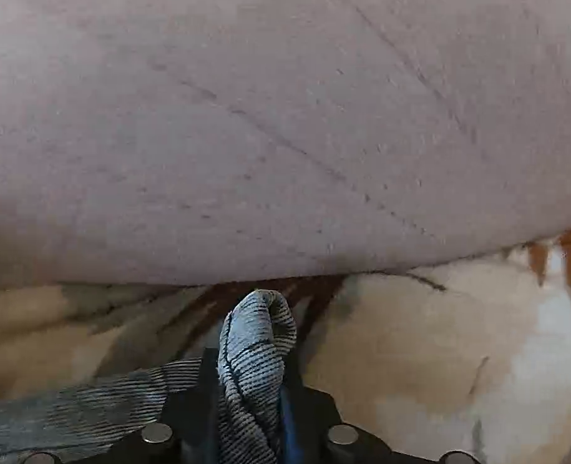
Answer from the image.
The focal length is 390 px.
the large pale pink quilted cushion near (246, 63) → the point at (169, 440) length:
0.08m
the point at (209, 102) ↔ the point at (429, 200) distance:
0.07m
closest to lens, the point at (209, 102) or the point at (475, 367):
the point at (209, 102)
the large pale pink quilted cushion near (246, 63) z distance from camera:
0.07m
